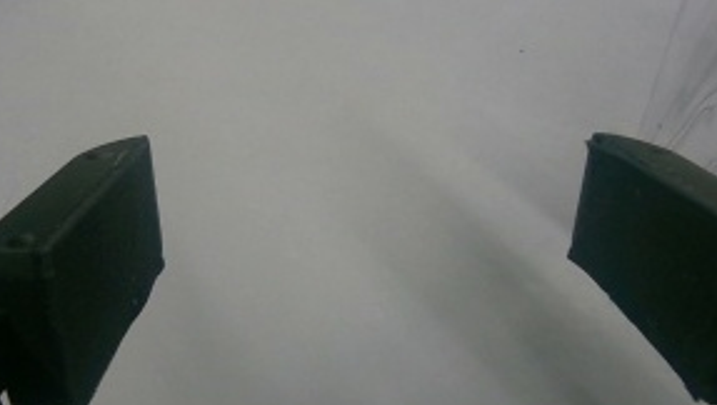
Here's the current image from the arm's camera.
For the log: distance between the spot at (213, 273) and the spot at (106, 58) (inches)?
Roughly 4.4 in
distance from camera to the spot at (213, 273) (inches)?
Roughly 6.4 in
Which is nearer to the camera, would you say: the spot at (708, 266) or the spot at (106, 58)?
The spot at (708, 266)
I'd like the distance from the camera to the spot at (46, 243). In inches, please.
Roughly 2.5 in
